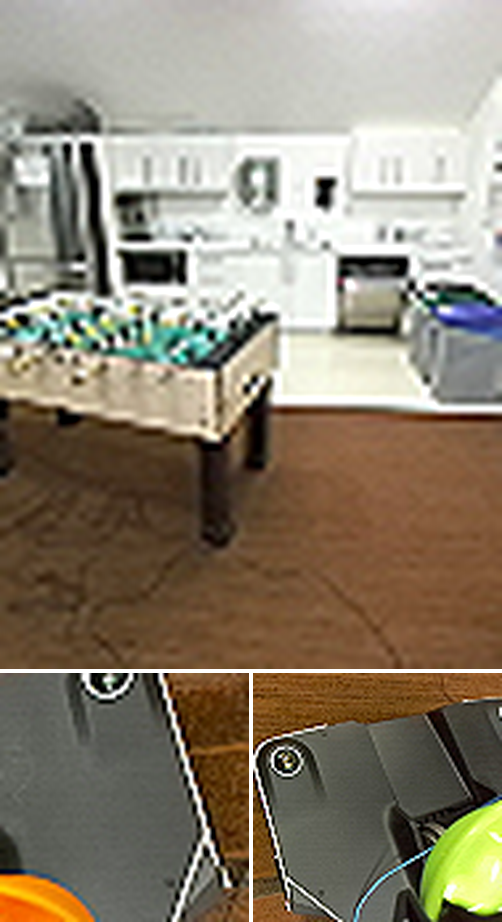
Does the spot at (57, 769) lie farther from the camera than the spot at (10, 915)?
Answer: Yep
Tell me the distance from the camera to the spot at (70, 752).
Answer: 43.4cm
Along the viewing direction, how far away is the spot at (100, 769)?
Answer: 42.8cm
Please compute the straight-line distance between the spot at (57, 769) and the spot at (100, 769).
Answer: 4.9cm
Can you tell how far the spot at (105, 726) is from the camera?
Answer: 43.4cm
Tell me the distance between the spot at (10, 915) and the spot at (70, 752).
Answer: 31.1cm
